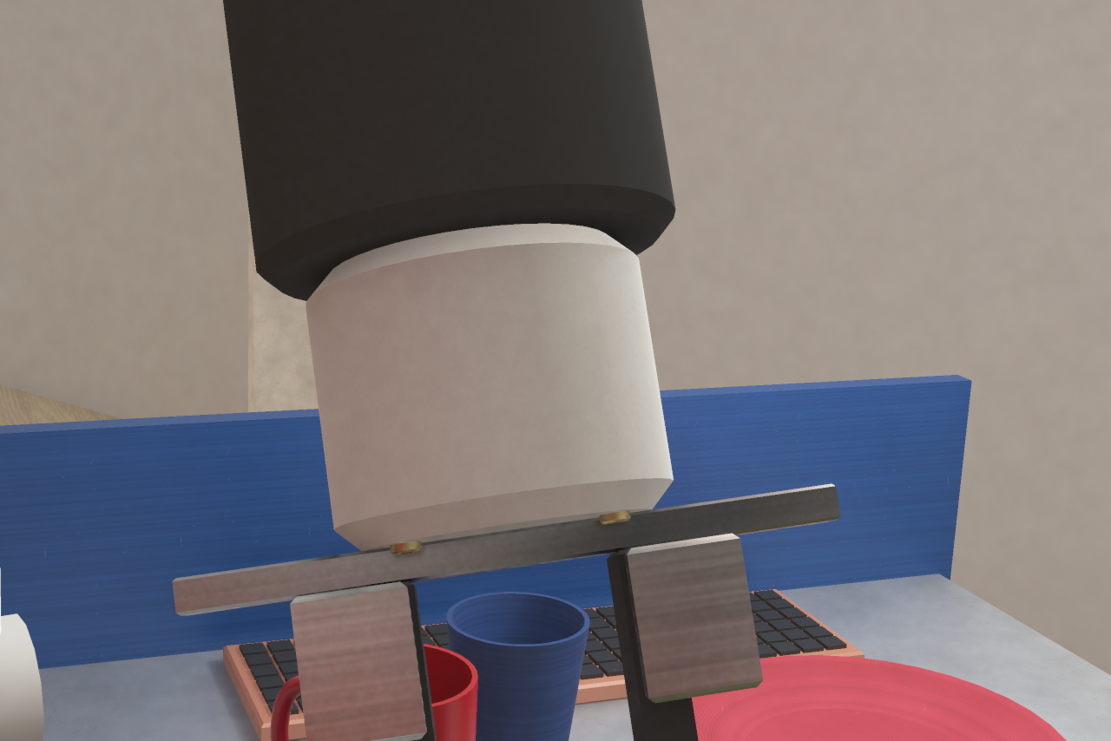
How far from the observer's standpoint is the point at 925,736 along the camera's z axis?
42.13 inches

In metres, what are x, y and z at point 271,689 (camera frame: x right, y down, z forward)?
(-0.184, 0.206, 1.063)

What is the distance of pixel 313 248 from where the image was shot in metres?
0.257

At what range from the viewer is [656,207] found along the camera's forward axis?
269mm

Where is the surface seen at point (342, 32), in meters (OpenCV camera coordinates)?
(-0.033, -0.052, 0.252)

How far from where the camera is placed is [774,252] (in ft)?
10.582

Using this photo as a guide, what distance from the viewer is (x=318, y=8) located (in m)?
0.254

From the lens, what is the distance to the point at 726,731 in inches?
41.51

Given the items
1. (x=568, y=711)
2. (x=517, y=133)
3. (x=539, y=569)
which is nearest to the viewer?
(x=517, y=133)

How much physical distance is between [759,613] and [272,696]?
381 mm

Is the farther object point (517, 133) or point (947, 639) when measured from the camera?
point (947, 639)

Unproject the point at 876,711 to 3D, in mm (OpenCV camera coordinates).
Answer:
(215, 228, 1103)

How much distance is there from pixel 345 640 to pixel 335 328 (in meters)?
0.049

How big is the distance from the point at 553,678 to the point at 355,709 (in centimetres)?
69.0

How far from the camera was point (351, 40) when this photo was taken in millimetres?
252

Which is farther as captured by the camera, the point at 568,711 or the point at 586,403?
the point at 568,711

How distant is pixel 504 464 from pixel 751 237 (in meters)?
3.041

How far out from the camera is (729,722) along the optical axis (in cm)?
106.7

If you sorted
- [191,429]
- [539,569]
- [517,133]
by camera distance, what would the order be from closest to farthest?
[517,133] → [191,429] → [539,569]

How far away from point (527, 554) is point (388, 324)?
46 mm

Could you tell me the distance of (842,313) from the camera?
316.2cm

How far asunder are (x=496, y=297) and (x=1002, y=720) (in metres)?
0.910
